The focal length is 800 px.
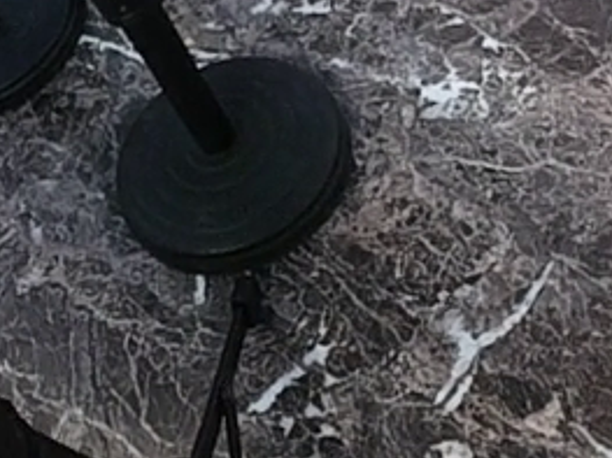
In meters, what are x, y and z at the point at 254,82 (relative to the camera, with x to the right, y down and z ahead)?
(-0.023, -0.067, 0.359)

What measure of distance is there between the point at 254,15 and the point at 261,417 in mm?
211

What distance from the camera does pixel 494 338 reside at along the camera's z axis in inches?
11.61

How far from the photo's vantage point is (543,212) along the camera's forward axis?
0.313 meters

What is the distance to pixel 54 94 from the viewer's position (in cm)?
41.9

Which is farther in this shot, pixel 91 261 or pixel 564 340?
pixel 91 261

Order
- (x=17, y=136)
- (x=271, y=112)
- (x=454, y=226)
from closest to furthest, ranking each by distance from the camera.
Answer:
(x=454, y=226)
(x=271, y=112)
(x=17, y=136)

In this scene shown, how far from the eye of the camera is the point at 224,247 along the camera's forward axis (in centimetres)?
32.7

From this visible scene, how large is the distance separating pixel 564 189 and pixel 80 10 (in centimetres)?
29.0

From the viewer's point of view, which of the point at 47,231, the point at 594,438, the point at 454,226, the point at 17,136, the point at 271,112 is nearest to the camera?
the point at 594,438

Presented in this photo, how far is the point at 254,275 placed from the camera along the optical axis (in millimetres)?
334

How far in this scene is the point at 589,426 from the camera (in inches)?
10.62

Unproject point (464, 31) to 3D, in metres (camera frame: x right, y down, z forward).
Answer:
(0.076, -0.091, 0.365)

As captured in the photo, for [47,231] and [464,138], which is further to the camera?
[47,231]

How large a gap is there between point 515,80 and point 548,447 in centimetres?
16.2

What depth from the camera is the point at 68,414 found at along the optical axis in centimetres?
32.3

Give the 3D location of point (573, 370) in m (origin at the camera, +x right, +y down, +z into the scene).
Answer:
(0.098, 0.053, 0.281)

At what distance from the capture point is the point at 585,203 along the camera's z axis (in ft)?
1.015

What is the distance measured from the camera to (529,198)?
1.040ft

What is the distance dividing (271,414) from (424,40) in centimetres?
18.6

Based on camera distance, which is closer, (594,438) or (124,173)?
(594,438)

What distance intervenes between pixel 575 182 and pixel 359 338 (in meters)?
0.107

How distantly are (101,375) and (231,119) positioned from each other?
0.125 metres
